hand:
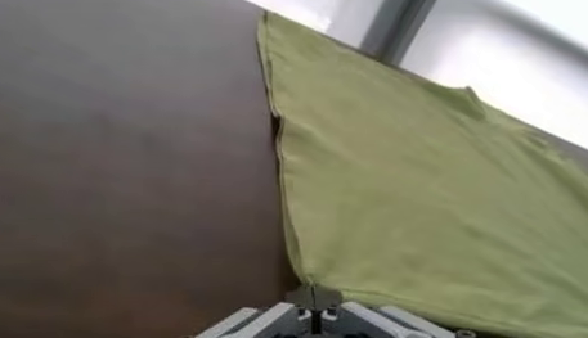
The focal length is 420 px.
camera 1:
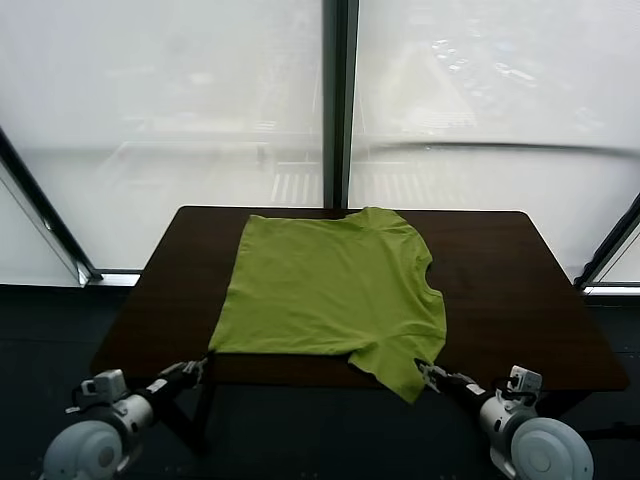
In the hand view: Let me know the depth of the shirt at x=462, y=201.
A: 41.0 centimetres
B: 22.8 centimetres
A
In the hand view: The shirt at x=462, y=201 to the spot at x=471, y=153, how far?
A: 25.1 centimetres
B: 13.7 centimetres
B
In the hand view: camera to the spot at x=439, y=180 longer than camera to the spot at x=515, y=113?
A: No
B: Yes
A
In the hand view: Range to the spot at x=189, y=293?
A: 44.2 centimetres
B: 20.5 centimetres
B
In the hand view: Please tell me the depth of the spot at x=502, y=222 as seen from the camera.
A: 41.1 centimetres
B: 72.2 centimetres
A
